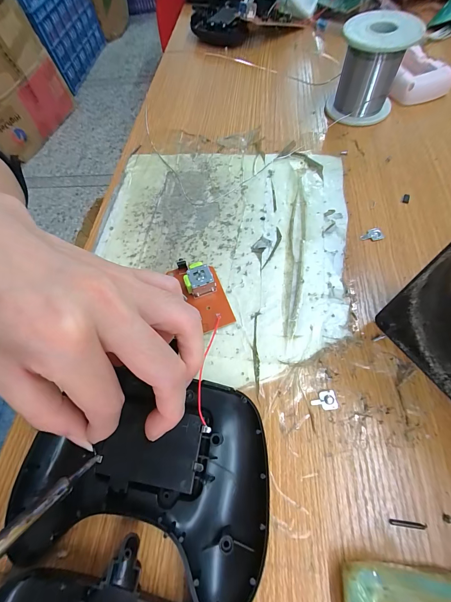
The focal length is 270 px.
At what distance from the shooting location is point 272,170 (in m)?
0.24

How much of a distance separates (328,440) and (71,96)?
2274 millimetres

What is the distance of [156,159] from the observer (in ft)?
0.85

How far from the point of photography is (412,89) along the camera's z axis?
256 mm

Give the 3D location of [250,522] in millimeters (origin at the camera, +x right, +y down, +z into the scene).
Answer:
(12, 108, 134)

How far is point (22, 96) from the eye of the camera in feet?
4.36

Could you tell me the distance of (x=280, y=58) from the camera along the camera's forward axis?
33.8cm

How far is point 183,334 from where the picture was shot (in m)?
0.13

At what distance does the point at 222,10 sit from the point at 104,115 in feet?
5.30

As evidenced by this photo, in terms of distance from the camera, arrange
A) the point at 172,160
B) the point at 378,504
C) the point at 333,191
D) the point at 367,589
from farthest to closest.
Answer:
1. the point at 172,160
2. the point at 333,191
3. the point at 378,504
4. the point at 367,589

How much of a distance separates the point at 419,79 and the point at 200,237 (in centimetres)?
26.9

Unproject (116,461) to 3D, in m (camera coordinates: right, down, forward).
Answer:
(-0.057, 0.083, 0.141)

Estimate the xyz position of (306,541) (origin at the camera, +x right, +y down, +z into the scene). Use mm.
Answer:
(39, 115, 131)

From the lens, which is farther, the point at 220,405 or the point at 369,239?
the point at 369,239

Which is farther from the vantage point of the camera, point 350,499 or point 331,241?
point 331,241

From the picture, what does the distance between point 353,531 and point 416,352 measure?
0.10 m

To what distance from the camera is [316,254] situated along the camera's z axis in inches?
7.77

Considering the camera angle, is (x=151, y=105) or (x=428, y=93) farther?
(x=151, y=105)

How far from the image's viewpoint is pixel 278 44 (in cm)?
34.3

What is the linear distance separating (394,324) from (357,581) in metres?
0.12

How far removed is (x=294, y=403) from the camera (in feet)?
0.51

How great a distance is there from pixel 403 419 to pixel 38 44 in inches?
86.90

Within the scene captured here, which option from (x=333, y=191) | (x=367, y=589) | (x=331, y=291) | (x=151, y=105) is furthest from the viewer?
(x=151, y=105)
